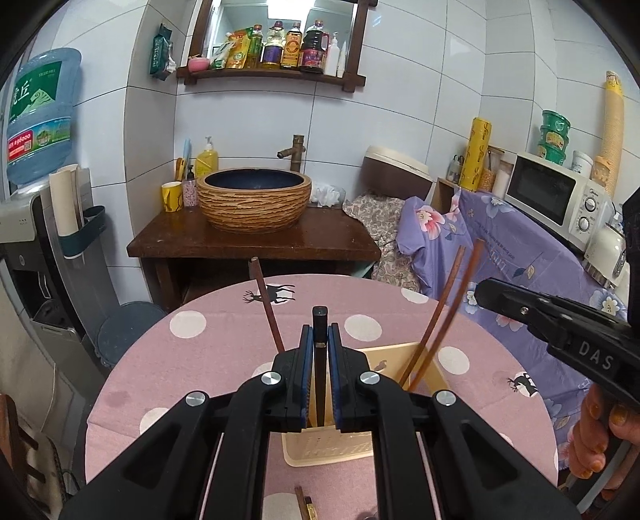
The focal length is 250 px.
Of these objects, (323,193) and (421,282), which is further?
(323,193)

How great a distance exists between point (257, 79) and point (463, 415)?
1.11 m

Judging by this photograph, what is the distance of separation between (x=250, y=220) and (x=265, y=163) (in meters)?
0.44

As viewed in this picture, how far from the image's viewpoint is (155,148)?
66.3cm

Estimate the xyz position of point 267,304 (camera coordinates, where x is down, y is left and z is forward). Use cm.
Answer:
(2.5, 3.7, 16.7)

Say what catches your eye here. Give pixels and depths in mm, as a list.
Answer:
- pink dotted round table [200, 348]: 349 mm
- cream plastic utensil basket [332, 452]: 199 mm
- basin [254, 200]: 618 mm
- dark chopstick [319, 324]: 117 mm

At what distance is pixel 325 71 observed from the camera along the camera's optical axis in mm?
716

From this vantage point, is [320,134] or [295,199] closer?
[295,199]

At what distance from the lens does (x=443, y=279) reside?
72.3 cm

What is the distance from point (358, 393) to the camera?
74 millimetres

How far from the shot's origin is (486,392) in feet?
1.05

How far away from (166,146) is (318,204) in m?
0.70

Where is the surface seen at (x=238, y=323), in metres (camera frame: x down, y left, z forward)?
(0.098, 0.147, 0.413)

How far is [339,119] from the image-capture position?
910 mm

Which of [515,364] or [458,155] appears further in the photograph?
[458,155]

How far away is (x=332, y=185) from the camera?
1.07 m

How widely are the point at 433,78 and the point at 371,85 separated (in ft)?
1.15

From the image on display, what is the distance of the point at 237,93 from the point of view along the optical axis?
2.525ft
